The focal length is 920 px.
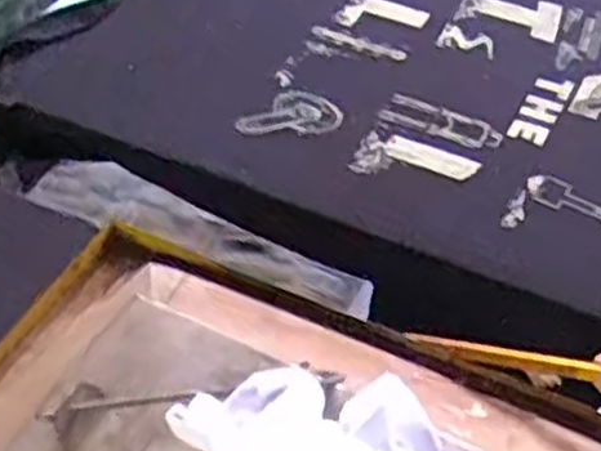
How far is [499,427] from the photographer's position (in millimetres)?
516

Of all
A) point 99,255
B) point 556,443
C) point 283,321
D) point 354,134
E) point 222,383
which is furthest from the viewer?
point 354,134

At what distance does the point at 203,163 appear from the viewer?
0.770m

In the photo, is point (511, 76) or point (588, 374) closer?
point (588, 374)

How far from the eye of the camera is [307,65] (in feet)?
2.680

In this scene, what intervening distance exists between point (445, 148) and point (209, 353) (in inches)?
14.58

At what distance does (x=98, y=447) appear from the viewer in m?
0.420

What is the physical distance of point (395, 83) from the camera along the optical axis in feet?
2.652

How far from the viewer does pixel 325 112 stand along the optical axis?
784 millimetres

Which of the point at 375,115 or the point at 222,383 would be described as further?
the point at 375,115

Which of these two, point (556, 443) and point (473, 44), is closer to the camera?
point (556, 443)

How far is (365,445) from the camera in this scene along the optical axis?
1.120 ft

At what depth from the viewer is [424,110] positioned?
2.566ft

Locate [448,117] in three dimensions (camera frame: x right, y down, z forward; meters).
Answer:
(0.125, -0.091, 0.773)

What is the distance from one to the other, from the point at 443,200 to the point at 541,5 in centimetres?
24.9

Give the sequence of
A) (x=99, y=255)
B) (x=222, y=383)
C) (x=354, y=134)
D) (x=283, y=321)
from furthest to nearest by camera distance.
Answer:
(x=354, y=134)
(x=99, y=255)
(x=283, y=321)
(x=222, y=383)

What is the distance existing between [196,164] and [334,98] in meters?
0.129

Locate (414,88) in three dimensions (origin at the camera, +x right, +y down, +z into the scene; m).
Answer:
(0.100, -0.120, 0.798)

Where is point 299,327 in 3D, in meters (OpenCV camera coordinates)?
(0.000, 0.064, 0.581)

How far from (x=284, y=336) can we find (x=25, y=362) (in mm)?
181

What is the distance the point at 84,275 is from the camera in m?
0.667

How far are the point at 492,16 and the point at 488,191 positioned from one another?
21.8 centimetres

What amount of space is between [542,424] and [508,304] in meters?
0.195
